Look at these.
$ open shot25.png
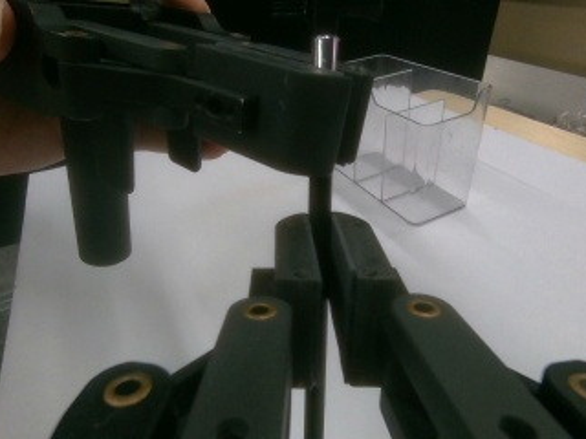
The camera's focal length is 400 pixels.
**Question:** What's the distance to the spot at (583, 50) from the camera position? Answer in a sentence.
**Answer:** The depth is 141.9 cm.

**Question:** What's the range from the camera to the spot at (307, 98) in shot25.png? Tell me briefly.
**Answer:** Approximately 8.4 cm.

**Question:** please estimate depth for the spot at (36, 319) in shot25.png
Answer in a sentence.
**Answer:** It's 27.0 cm away.

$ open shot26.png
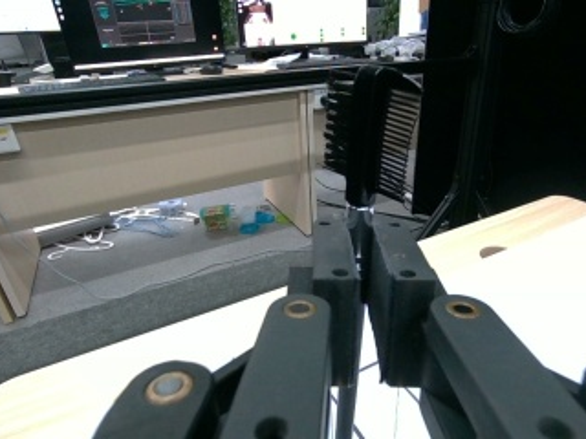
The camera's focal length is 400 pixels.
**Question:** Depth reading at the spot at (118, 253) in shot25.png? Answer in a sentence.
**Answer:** The spot at (118, 253) in shot25.png sits about 18.6 cm away.

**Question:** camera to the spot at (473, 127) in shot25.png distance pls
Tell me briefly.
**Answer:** 29.0 cm.

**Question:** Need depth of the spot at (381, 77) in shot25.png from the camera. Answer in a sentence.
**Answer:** It's roughly 33.0 cm from the lens.

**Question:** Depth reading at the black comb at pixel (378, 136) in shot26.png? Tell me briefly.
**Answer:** Maybe 11.7 cm.

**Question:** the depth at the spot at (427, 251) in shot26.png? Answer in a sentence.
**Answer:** The camera is 49.2 cm from the spot at (427, 251) in shot26.png.

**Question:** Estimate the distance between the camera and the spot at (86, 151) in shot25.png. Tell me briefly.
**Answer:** 15.7 cm, roughly.

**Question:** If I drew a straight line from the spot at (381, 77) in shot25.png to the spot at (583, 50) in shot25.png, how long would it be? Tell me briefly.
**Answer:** Looks like 152.2 cm.

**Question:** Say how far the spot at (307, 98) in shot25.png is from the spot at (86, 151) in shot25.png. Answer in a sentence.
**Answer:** I'd say 11.2 cm.

